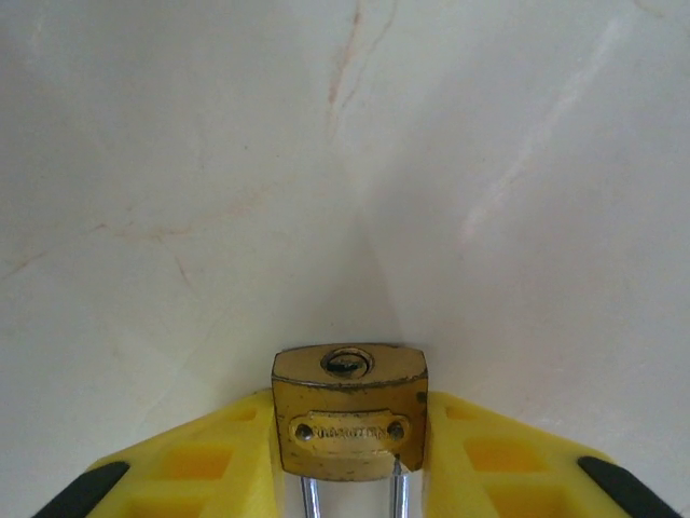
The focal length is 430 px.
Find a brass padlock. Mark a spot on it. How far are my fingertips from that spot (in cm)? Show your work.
Where the fingertips would meet: at (352, 416), depth ≈ 9.4 cm
Brass padlock: at (347, 410), depth ≈ 7.7 cm
Ahead = object depth - fingertip depth = 7.7 - 9.4 = -1.7 cm
Right of the fingertips ≈ -0.1 cm
Down from the fingertips ≈ -0.7 cm
Total distance = √(ahead² + right² + down²) = √((-1.7)² + (-0.1)² + (-0.7)²) = 1.8 cm
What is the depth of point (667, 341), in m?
0.093
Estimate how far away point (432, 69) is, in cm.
6.6
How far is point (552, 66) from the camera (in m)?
0.067
